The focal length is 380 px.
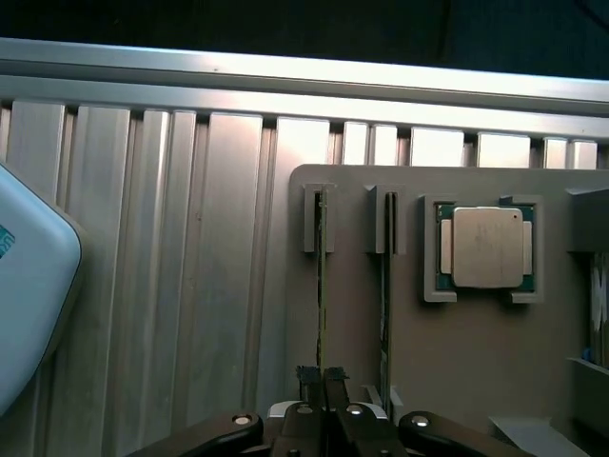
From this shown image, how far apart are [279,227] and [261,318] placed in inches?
2.13

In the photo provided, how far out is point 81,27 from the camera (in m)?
1.067

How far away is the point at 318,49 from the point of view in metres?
1.063

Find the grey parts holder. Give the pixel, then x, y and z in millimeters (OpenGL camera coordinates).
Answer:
(476,353), at (97, -68, -208)

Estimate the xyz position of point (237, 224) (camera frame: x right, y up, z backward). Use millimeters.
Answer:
(-39, 5, -220)

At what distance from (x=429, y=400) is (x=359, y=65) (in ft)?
0.650

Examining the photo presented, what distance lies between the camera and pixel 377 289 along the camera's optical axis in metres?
0.210

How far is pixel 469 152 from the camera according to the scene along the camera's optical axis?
225 mm

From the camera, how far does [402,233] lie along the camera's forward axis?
189mm

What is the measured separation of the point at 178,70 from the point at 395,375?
0.218m

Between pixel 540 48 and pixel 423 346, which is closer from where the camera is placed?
pixel 423 346

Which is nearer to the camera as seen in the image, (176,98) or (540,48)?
(176,98)

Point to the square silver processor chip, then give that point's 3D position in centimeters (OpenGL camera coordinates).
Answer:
[485, 246], at (9.6, -0.7, -19.7)

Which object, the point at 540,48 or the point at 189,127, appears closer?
the point at 189,127

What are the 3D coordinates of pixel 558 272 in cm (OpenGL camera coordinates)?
(14.4, -2.3, -21.0)

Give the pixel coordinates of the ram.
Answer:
(323, 287)

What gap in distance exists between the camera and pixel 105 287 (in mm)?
219

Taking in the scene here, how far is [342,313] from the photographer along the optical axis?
0.210 meters

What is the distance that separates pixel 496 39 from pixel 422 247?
46.01 inches

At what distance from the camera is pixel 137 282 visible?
0.220 meters
